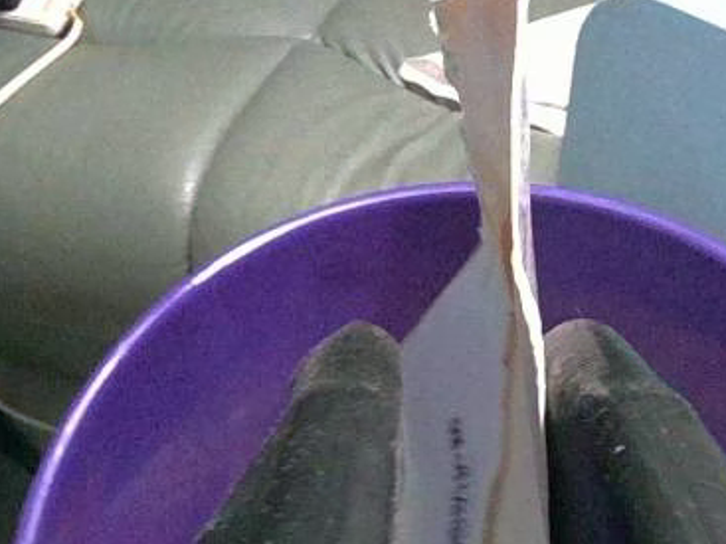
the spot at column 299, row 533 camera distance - 0.061 m.
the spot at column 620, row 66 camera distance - 0.350 m.
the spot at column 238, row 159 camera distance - 0.599 m.
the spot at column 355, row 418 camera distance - 0.072 m.
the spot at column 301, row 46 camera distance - 0.704 m.
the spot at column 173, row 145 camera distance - 0.617 m.
